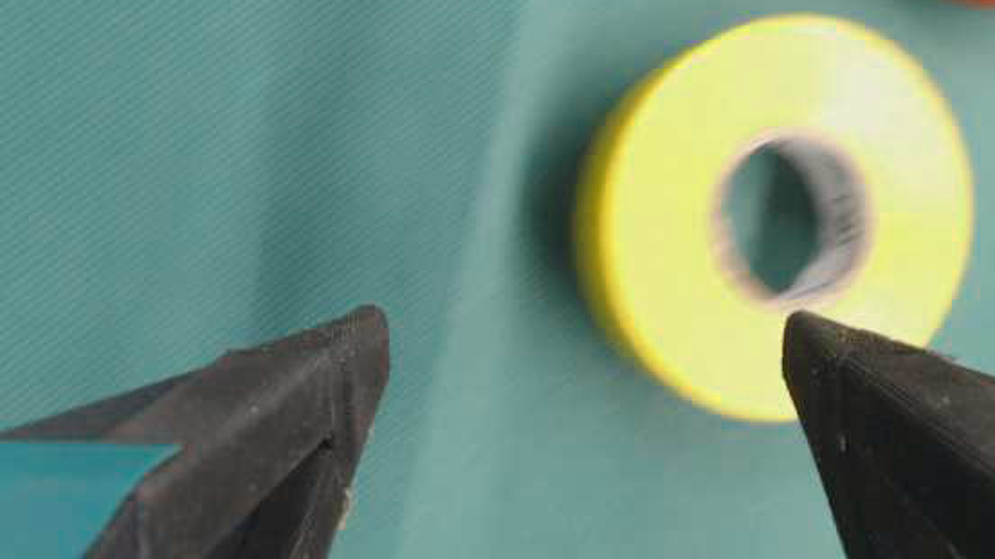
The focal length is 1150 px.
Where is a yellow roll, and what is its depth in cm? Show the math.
Pixel: (819, 87)
Endpoints: (595, 315), (951, 115)
Apparent size = √((951 - 595)² + (315 - 115)²) = 408 px
Actual size ≈ 7.9 cm
Depth = focal length × actual size / apparent size = 1150 × 7.9 / 408 = 22.3 cm
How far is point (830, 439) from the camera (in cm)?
14.7
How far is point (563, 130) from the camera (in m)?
0.22
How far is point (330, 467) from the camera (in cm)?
14.5
